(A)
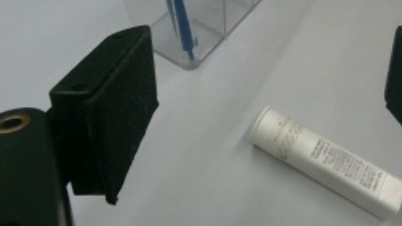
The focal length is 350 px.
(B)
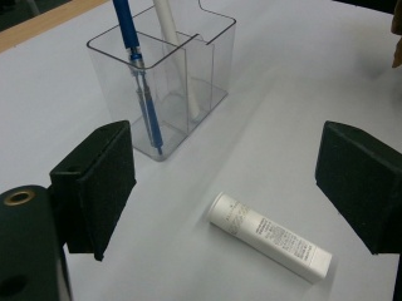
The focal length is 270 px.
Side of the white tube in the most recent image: right.
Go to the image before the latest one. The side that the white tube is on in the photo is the right.
